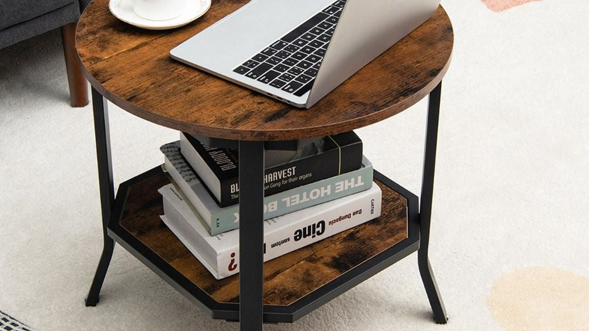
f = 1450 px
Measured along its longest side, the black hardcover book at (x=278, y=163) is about 22 centimetres.
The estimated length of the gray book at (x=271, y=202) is 25 centimetres.
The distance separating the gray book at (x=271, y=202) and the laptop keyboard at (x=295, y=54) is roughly 21 centimetres.
